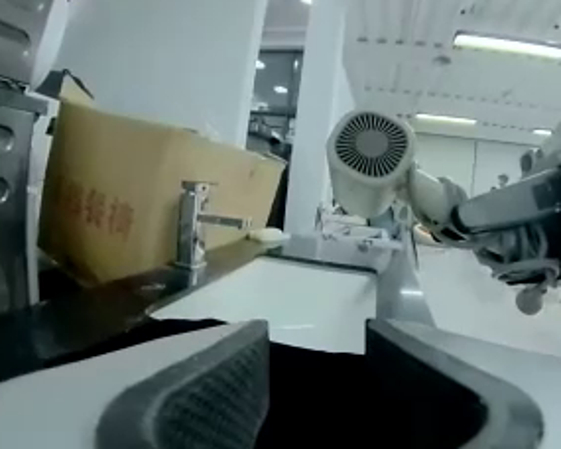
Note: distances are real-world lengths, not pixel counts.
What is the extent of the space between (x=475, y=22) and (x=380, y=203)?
138.27 inches

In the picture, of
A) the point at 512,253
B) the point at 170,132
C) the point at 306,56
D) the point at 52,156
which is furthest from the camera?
the point at 306,56

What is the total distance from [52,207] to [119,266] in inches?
12.57

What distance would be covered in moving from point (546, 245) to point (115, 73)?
1.837 metres

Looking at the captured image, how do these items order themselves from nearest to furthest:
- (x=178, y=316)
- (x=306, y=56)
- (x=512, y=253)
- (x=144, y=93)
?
(x=512, y=253) < (x=178, y=316) < (x=144, y=93) < (x=306, y=56)

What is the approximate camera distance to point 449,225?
0.721 feet

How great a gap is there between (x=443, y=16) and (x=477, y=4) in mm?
401

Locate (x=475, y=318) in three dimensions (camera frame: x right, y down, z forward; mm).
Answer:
(1735, 912, 2352)

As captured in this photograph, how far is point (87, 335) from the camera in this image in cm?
30.3

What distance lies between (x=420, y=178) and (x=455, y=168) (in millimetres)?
5931

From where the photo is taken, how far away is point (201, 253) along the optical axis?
620mm

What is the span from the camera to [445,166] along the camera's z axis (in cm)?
512.8

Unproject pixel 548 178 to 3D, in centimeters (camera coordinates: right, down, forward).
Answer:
(20.1, -2.8, 16.9)

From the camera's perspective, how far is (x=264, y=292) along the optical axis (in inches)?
22.28

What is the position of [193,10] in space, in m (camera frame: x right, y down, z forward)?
(-0.459, -1.033, 1.220)

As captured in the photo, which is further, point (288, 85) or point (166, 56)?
point (288, 85)

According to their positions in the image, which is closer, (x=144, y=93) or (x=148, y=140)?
(x=148, y=140)

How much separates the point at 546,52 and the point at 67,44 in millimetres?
4044

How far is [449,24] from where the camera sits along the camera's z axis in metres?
2.460

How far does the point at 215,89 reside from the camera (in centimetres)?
122.5

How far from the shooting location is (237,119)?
1.212 m

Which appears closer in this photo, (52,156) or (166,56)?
(52,156)

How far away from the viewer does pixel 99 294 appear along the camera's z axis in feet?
1.368
